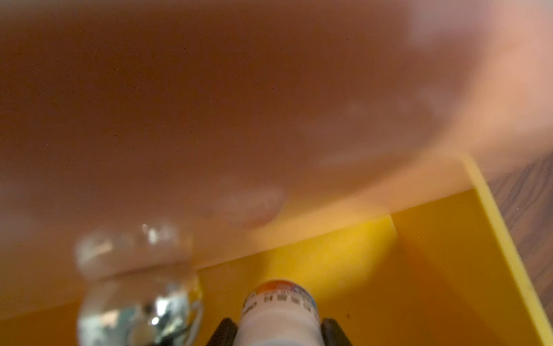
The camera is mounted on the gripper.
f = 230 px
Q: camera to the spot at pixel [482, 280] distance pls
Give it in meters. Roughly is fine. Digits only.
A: 0.10
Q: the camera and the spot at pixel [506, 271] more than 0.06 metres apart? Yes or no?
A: Yes
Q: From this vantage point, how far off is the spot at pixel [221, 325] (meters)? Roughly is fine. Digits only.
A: 0.08
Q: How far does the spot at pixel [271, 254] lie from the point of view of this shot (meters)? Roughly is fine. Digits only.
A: 0.16
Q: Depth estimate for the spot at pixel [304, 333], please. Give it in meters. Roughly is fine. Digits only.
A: 0.07
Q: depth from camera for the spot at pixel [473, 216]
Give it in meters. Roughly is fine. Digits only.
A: 0.10
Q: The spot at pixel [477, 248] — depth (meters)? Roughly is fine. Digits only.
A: 0.10
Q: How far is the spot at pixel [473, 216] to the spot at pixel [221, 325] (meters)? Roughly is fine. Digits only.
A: 0.11
